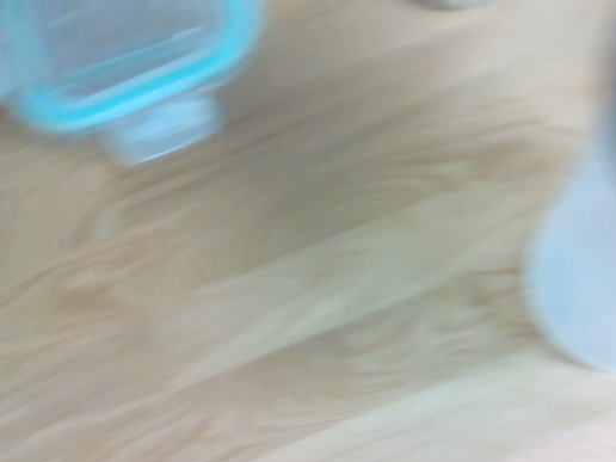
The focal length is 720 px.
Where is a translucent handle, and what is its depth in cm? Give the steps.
Pixel: (179, 122)
Edges: (108, 148), (218, 108)
Apparent size = sqrt((218 - 108)**2 + (148 - 108)**2) = 117 px
Actual size ~ 7.0 cm
Distance = focal length * actual size / apparent size = 720 * 7.0 / 117 = 43.1 cm
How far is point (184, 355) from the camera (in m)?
0.405
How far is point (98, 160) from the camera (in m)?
0.437
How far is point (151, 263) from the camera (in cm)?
42.0
